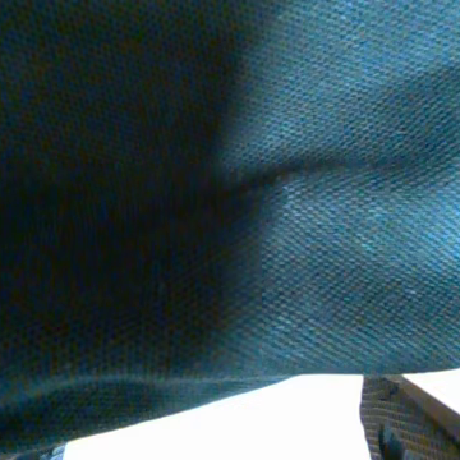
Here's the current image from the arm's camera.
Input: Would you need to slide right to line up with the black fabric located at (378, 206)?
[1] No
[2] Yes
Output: 2
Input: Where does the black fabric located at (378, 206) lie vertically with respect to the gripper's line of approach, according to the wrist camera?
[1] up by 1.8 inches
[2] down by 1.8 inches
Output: 1
